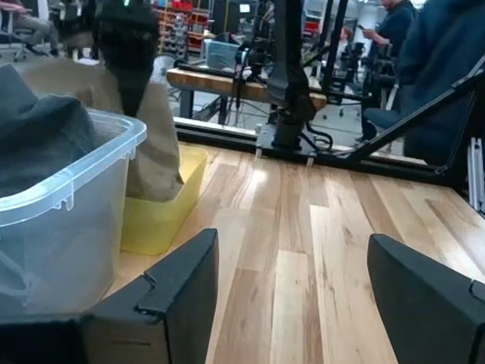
Input: closer one? point [304, 151] / point [295, 354]
Output: point [295, 354]
Input: What's the distance from my viewpoint to point [354, 207]? (Unit: inches) Digits only.
Output: 23.7
Input: Taking point [472, 347] as the reference, how far behind it is point [135, 76] in depth? (Unit: inches) Digits only.
Output: 13.8
Input: I'd like to know the distance between point [472, 347] and point [254, 155]. (Unit: inches) Digits only.
Output: 29.1
Input: is point [254, 155] more distant from the lens than point [302, 345]
Answer yes or no.
Output: yes
Input: Estimate the true distance between point [302, 345] and point [354, 207]. (Unit: inches) Digits only.
Output: 13.4
